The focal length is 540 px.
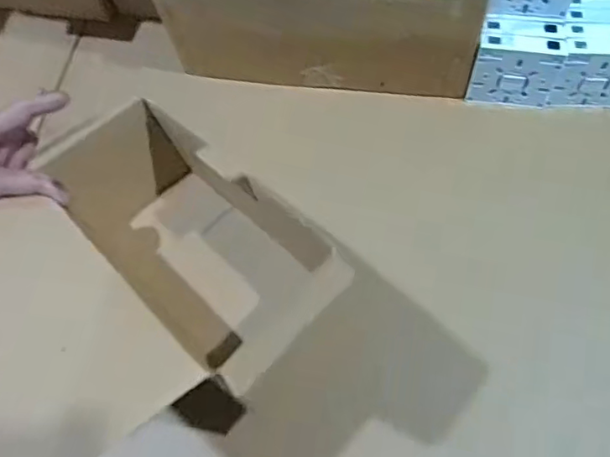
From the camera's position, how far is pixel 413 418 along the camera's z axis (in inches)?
17.35

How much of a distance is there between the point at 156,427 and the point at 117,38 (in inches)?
16.38

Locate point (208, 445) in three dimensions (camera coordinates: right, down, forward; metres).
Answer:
(-0.064, 0.154, 0.445)

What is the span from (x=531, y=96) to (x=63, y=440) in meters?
0.483

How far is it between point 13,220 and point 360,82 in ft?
1.101

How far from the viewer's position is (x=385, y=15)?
1.514 feet

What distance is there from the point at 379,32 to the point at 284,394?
31.9 cm

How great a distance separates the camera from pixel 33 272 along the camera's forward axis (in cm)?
32.5

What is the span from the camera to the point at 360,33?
489 millimetres

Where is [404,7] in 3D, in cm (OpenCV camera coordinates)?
(8.8, -19.5, 44.7)

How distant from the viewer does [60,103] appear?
408mm

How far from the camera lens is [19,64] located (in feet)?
2.037

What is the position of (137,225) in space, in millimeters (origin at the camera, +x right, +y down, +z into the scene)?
(-132, -7, 485)

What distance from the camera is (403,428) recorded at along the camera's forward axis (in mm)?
439

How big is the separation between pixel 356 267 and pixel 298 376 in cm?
9.5

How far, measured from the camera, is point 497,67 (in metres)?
0.501

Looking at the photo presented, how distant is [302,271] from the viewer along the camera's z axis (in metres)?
0.467
